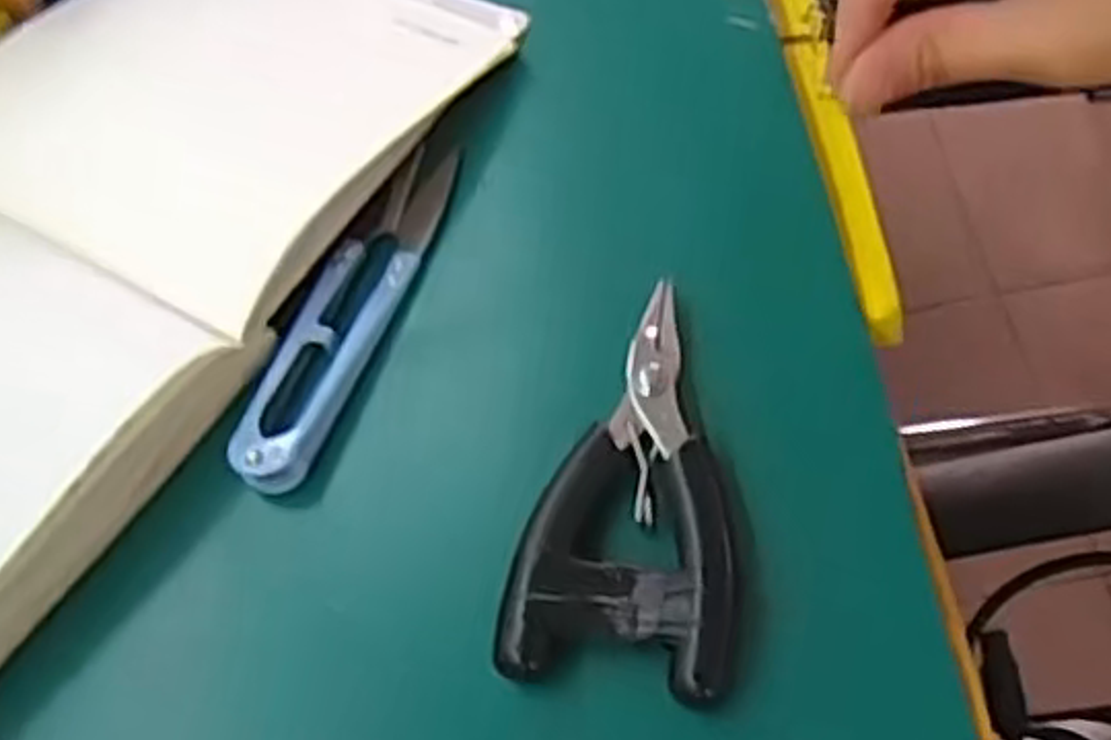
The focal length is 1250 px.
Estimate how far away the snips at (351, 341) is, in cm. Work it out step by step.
Edge pixels: (451, 145), (259, 495)
True span across the view ≈ 10.0 cm
Span in pixels = sqrt((451 - 259)^2 + (495 - 145)^2) = 399 px
Depth = focal length * true span / span in pixels = 1250 * 10.0 / 399 = 31.3 cm
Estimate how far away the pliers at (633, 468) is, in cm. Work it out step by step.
Edge pixels: (667, 280), (617, 642)
True span across the view ≈ 8.2 cm
Span in pixels = sqrt((667 - 617)^2 + (642 - 280)^2) = 365 px
Depth = focal length * true span / span in pixels = 1250 * 8.2 / 365 = 28.1 cm
